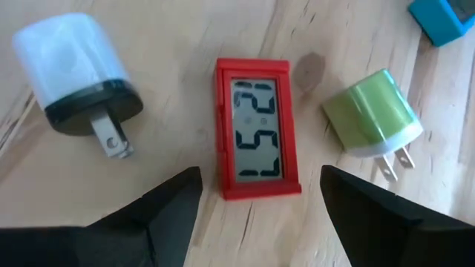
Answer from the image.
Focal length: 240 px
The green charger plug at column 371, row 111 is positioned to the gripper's right.
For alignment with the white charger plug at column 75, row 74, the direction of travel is left.
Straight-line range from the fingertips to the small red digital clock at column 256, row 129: 21 mm.
